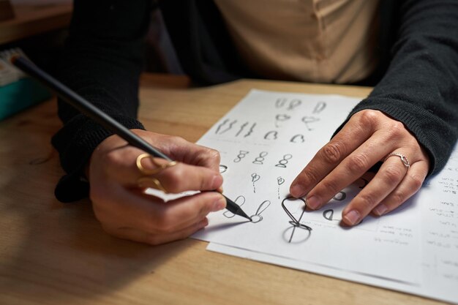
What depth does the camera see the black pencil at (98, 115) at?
0.349 m
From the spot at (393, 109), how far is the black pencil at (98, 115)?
0.212 m
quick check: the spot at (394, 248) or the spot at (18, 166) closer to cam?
the spot at (394, 248)
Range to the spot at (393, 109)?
0.419 m
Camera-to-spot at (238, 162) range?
0.454 m
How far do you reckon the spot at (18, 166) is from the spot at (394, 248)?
0.314 m
